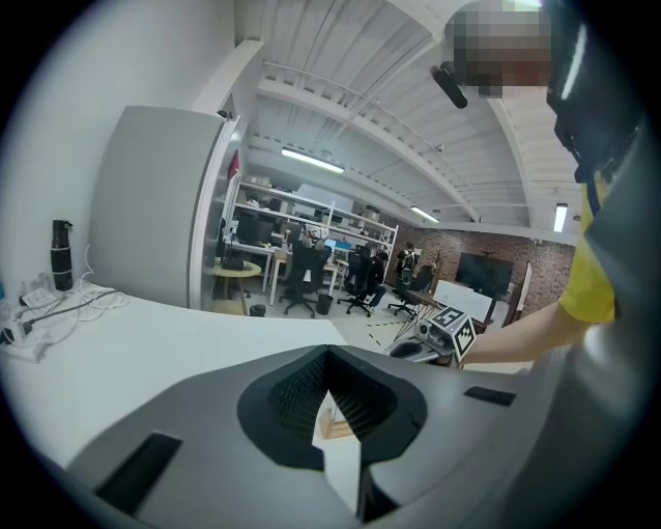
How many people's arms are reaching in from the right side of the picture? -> One arm is reaching in from the right.
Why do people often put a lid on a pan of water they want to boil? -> A lid keeps the heat in, so the water boils sooner.
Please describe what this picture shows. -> A wide-angle view past a dark gripper over a white table shows a workshop-like office with desks, chairs and shelves, while a person in a yellow sleeve holds a device with black-and-white markers on the right.
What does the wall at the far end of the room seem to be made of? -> It seems to be made of reddish-brown brick.
In this picture, how far from the camera is pixel column 265, row 280? No need to be exact. -> 8 ft.
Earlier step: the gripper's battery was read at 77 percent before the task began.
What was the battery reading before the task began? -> 77 percent
